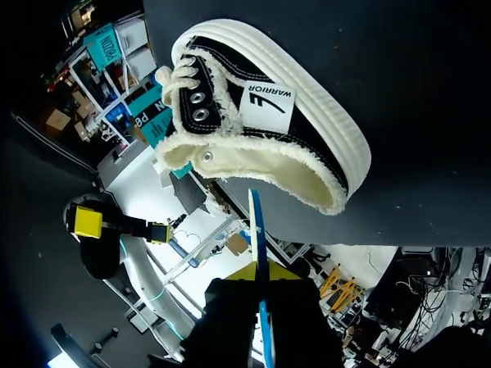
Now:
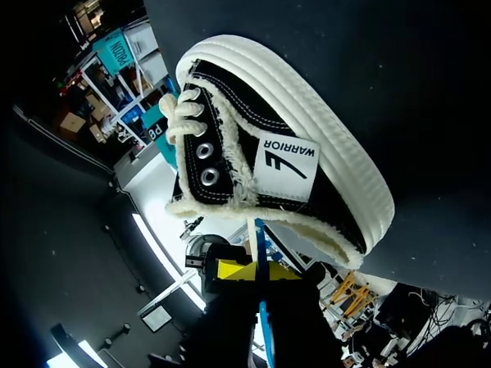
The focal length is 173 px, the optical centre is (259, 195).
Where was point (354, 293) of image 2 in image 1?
[340, 288]
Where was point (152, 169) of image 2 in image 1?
[134, 168]
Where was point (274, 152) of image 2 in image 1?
[257, 93]
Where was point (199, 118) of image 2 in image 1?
[193, 77]
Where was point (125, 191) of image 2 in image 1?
[109, 191]
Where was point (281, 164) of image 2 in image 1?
[263, 102]
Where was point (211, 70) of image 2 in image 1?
[206, 42]
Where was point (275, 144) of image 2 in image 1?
[258, 88]
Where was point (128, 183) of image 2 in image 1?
[111, 182]
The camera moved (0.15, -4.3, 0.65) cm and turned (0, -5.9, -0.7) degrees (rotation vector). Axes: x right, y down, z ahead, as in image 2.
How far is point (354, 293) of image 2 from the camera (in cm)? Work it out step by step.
Match in image 1: (340, 288)
Lens distortion: too large to triangulate
Depth ≈ 233.5 cm
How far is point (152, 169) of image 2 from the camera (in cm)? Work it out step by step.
Match in image 1: (134, 168)
Lens distortion: too large to triangulate
Depth ≈ 311.6 cm
